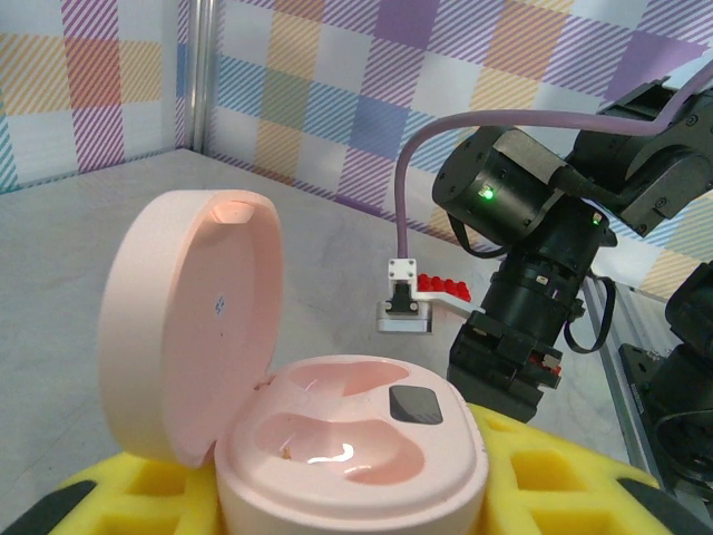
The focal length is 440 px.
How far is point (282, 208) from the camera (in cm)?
65.2
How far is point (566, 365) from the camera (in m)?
0.469
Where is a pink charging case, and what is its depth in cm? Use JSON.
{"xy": [335, 443], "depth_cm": 6.4}
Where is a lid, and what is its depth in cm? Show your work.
Pixel: (189, 320)
Opposite edges: (166, 460), (211, 190)
Size in pixels = sqrt((211 - 166)^2 + (460 - 190)^2) = 274 px
Real size: about 3.5 cm
Distance from the camera = focal length * real size / size in pixels = 440 * 3.5 / 274 = 5.6 cm
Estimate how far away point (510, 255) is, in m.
0.319
